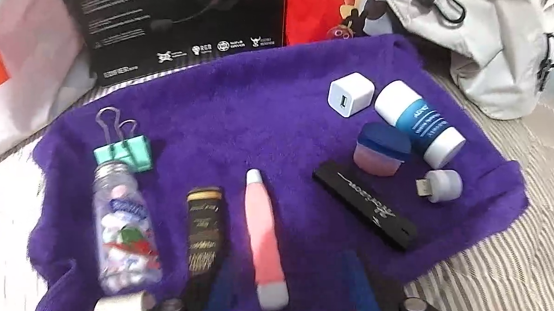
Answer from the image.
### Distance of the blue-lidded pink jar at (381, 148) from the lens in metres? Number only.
0.181

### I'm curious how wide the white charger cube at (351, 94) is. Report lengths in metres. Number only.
0.043

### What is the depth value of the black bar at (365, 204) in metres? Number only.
0.181

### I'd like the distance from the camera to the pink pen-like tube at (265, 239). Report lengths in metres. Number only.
0.161

